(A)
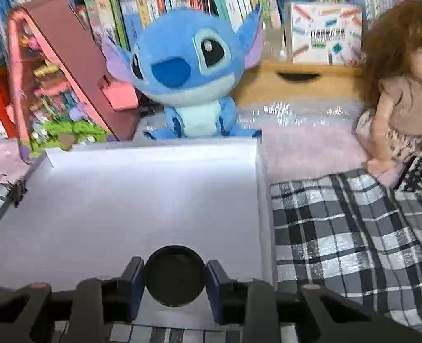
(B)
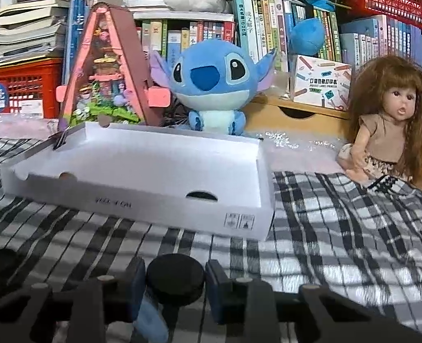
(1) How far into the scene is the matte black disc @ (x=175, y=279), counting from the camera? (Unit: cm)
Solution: 13.8
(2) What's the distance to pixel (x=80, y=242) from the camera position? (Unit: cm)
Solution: 24.2
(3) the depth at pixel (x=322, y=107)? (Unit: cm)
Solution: 57.7
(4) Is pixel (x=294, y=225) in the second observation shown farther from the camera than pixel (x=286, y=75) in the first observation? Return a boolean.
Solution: false
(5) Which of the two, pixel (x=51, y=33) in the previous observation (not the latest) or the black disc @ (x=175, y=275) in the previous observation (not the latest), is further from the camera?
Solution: pixel (x=51, y=33) in the previous observation (not the latest)
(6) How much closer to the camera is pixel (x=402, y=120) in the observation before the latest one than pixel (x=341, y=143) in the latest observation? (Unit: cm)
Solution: 20.4
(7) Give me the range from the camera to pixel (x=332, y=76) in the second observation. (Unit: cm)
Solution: 55.5
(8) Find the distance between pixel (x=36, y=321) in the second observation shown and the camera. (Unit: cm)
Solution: 5.9
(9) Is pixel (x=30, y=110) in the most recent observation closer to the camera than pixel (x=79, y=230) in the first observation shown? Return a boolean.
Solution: false
